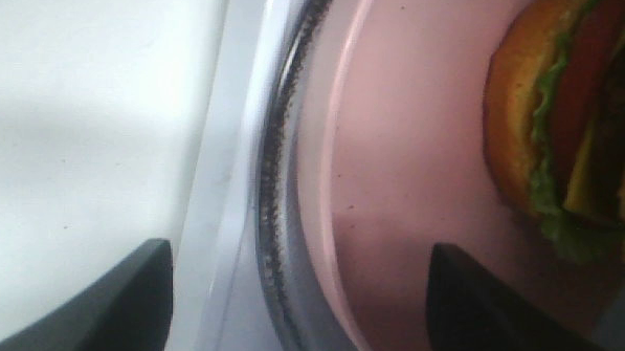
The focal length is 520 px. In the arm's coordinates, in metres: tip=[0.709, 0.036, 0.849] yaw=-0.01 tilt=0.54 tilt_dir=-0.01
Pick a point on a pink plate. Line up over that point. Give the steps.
Pink plate: pixel (394, 180)
Where the gripper would land: (213, 186)
Offset right in the image ≈ 0.060 m
Offset up in the image ≈ -0.005 m
Image right, in the arm's axes = (cos(yaw), sin(yaw)) = (cos(-0.01), sin(-0.01)) = (1.000, -0.010)
Image up, in the arm's axes = (-sin(yaw), cos(yaw)) = (0.010, 1.000)
Move = offset right · image right + offset up · image up = 0.060 · (1.000, -0.010) + (-0.005) · (0.010, 1.000) = (0.060, -0.006) m
Target = tip + move = (0.709, 0.036) + (0.060, -0.006) = (0.769, 0.030) m
Distance to move = √(0.060² + (-0.006)²) = 0.060 m
Already lined up (within 0.02 m)? 0.060 ≥ 0.02, so no
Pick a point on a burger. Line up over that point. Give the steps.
Burger: pixel (563, 84)
Where the gripper would land: (213, 186)
Offset right in the image ≈ 0.115 m
Offset up in the image ≈ 0.027 m
Image right, in the arm's axes = (cos(yaw), sin(yaw)) = (cos(-0.01), sin(-0.01)) = (1.000, -0.010)
Image up, in the arm's axes = (-sin(yaw), cos(yaw)) = (0.010, 1.000)
Move = offset right · image right + offset up · image up = 0.115 · (1.000, -0.010) + 0.027 · (0.010, 1.000) = (0.115, 0.026) m
Target = tip + move = (0.709, 0.036) + (0.115, 0.026) = (0.824, 0.062) m
Distance to move = √(0.115² + 0.026²) = 0.118 m
Already lined up (within 0.02 m)? 0.118 ≥ 0.02, so no
